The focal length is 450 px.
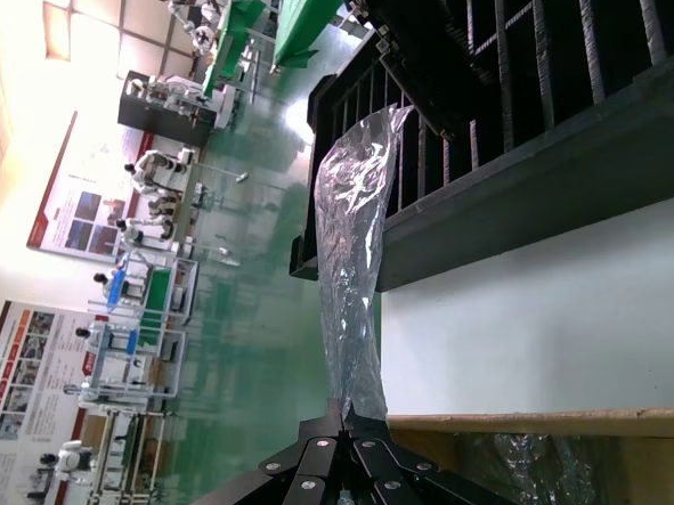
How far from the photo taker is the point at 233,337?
14.325ft

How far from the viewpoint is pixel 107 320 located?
6765mm

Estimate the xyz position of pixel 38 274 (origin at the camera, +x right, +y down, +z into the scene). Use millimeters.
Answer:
(-4708, 341, 6850)

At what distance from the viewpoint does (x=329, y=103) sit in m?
0.721

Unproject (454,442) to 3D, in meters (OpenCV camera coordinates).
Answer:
(0.126, 0.204, 0.481)

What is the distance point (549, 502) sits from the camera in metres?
0.367

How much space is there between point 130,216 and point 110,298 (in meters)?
1.922

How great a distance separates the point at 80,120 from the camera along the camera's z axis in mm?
7665

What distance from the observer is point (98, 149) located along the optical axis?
7680 millimetres

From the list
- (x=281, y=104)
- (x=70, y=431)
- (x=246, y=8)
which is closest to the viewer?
(x=281, y=104)

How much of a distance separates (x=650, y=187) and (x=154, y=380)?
6.970m

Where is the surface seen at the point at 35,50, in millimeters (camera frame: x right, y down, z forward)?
(-5018, -3367, 7204)

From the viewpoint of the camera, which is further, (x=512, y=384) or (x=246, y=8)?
(x=246, y=8)

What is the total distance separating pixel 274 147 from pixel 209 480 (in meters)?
3.213

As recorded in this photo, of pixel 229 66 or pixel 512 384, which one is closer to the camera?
pixel 512 384

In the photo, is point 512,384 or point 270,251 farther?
point 270,251

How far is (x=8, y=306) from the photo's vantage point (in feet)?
21.382

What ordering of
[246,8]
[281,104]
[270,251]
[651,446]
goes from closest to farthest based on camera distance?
[651,446], [270,251], [281,104], [246,8]

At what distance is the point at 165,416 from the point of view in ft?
19.877

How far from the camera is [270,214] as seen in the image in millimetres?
4157

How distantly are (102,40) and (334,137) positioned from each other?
28.387 ft

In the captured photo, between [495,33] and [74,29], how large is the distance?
8997 millimetres

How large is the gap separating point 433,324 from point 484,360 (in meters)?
0.099
